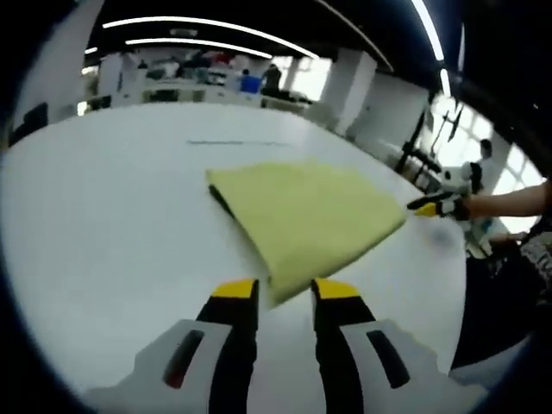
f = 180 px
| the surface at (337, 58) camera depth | 3.5 m |
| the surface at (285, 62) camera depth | 4.7 m |
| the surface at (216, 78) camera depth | 4.3 m |
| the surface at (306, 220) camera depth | 0.2 m |
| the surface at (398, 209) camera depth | 0.3 m |
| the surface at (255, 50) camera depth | 4.4 m |
